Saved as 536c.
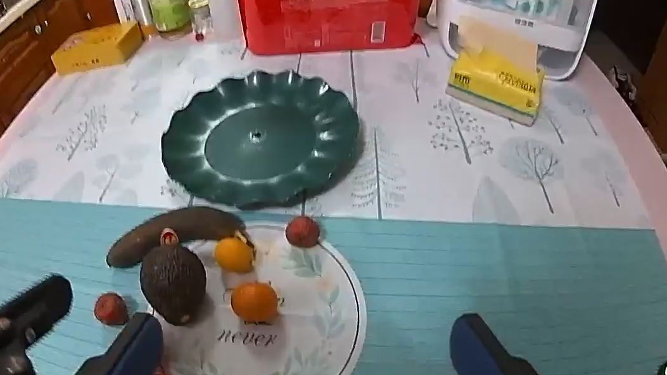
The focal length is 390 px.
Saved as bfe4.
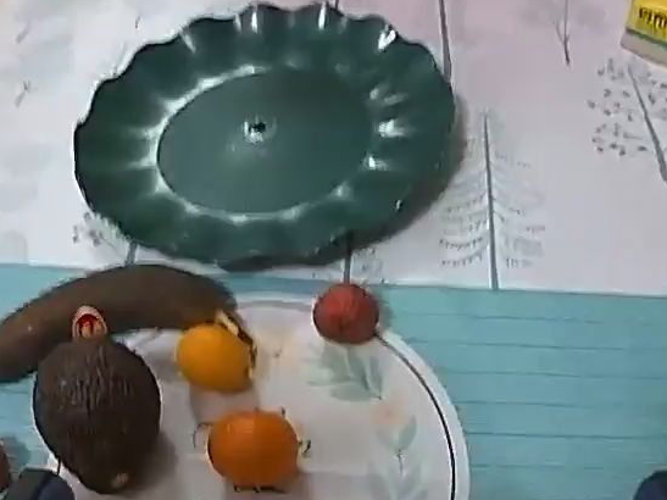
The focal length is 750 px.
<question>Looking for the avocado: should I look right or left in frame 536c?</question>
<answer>left</answer>
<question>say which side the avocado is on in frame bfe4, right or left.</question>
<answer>left</answer>
